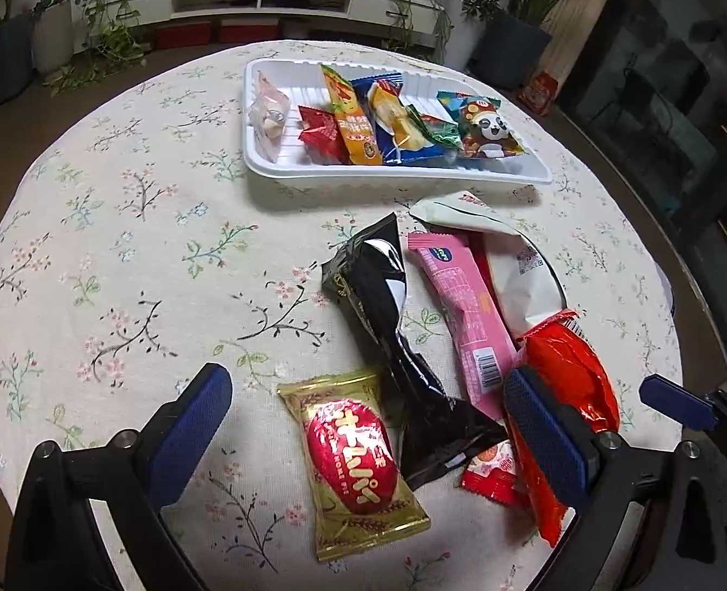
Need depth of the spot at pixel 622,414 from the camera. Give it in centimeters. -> 18.4 centimeters from the camera.
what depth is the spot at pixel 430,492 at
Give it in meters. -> The camera is 0.139 meters from the spot at pixel 430,492.
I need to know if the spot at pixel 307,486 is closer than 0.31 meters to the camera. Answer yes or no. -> yes
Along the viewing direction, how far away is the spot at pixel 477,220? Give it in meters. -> 0.207 meters, roughly.
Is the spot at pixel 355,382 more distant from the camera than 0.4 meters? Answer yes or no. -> no
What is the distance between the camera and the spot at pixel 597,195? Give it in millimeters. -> That's 348 millimeters.
